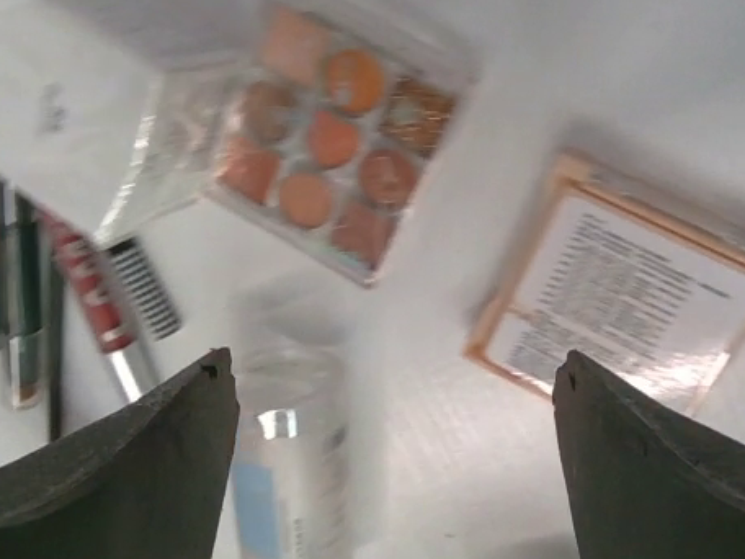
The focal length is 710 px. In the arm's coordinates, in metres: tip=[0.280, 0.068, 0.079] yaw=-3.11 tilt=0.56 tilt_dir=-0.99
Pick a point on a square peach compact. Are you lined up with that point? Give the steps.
Square peach compact: at (352, 92)
Spot straight below the gripper: (471, 244)
Offset right in the image ≈ -0.036 m
Offset up in the image ≈ 0.043 m
Image right, in the arm's axes = (cos(yaw), sin(yaw)) = (cos(-3.11), sin(-3.11)) = (-1.000, -0.032)
Image up, in the arm's axes = (-sin(yaw), cos(yaw)) = (0.032, -1.000)
Move = offset right · image right + offset up · image up = -0.036 · (-1.000, -0.032) + 0.043 · (0.032, -1.000) = (0.037, -0.042) m
New position = tip + move = (0.280, 0.068) + (0.037, -0.042) = (0.317, 0.026) m
Distance to move = √(0.037² + (-0.042)²) = 0.056 m
Lined up (within 0.02 m)? 0.056 ≥ 0.02, so no
